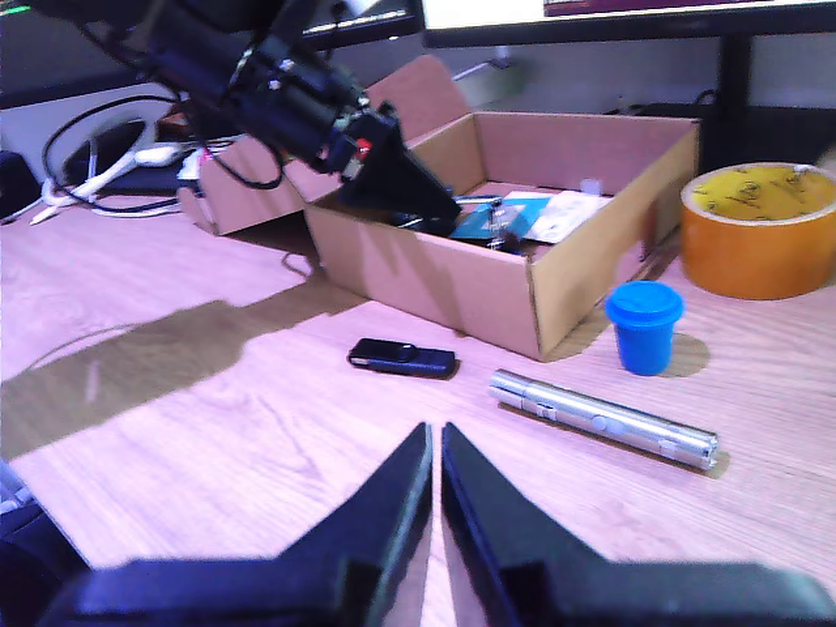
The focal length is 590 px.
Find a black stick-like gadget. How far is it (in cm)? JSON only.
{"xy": [402, 357], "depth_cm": 36.0}
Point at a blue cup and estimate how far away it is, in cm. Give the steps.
Position in the image: (644, 327)
Opposite edges: (628, 369), (651, 282)
Size in pixels = sqrt((651 - 628)**2 + (369 - 282)**2) = 90 px
Actual size ~ 4.9 cm
Distance from the camera = focal length * actual size / size in pixels = 590 * 4.9 / 90 = 32.1 cm
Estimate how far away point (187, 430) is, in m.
0.364
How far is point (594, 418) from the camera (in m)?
0.282
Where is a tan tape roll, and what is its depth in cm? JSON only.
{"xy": [756, 229], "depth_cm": 32.7}
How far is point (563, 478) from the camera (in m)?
0.277
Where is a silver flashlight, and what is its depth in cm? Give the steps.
Position in the image: (604, 417)
Opposite edges: (489, 386), (717, 454)
Size in pixels = sqrt((717 - 489)**2 + (454 - 386)**2) = 238 px
Actual size ~ 11.2 cm
Distance from the camera = focal length * actual size / size in pixels = 590 * 11.2 / 238 = 27.8 cm
